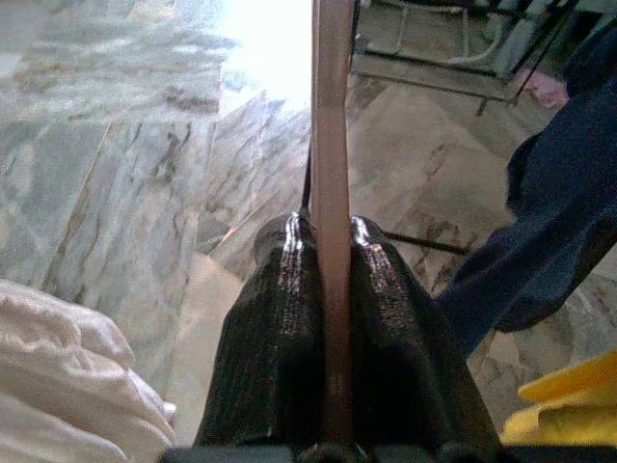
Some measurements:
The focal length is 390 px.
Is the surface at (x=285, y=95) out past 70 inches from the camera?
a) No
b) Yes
a) No

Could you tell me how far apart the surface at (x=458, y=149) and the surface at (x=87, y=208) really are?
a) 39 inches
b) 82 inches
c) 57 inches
a) 39 inches

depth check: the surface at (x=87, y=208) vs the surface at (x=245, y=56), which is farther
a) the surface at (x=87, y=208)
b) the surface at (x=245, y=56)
b) the surface at (x=245, y=56)

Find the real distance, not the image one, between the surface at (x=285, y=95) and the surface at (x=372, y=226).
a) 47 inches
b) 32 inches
a) 47 inches

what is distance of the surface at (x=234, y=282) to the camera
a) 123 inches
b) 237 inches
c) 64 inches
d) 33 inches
d) 33 inches

